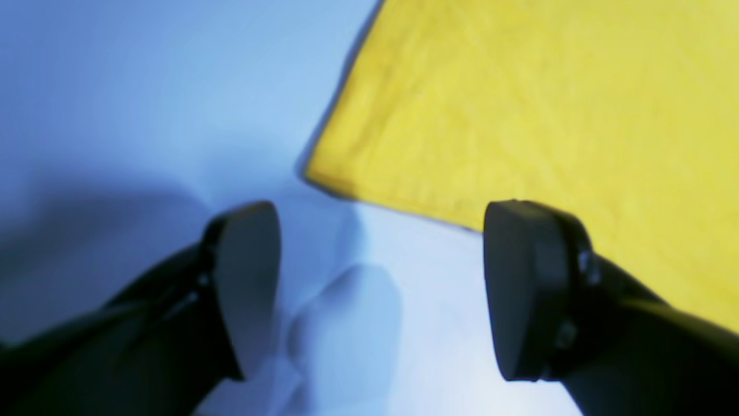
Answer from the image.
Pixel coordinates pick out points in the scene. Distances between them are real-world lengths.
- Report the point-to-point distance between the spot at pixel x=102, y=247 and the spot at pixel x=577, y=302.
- ~132 mm.
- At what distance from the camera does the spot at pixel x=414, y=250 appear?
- ~153 mm.
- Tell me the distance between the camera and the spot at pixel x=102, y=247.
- ~131 mm.
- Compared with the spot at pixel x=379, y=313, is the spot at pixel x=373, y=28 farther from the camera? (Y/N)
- Y.
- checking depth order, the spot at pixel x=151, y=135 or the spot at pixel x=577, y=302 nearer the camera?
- The spot at pixel x=577, y=302.
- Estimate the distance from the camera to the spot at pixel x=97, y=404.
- ~59 mm.
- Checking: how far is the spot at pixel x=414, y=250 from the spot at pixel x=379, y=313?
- ~27 mm.
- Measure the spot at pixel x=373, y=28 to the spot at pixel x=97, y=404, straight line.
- ~160 mm.
